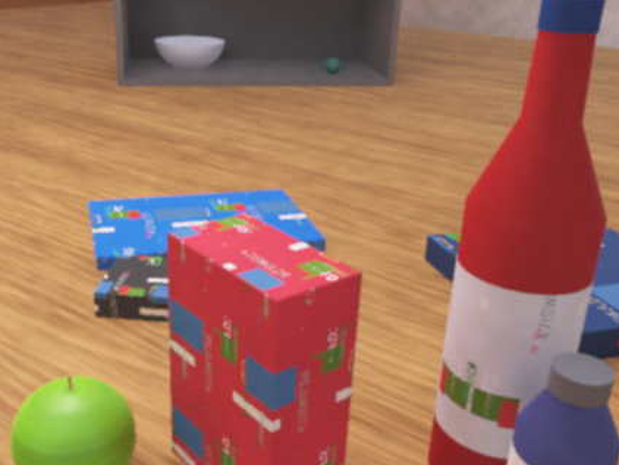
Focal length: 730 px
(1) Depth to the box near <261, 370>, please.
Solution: ~37.7 centimetres
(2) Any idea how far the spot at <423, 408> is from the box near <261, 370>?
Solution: ~21.5 centimetres
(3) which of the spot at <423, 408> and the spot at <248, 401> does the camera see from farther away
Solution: The spot at <423, 408>
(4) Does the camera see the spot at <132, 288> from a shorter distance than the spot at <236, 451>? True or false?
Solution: False
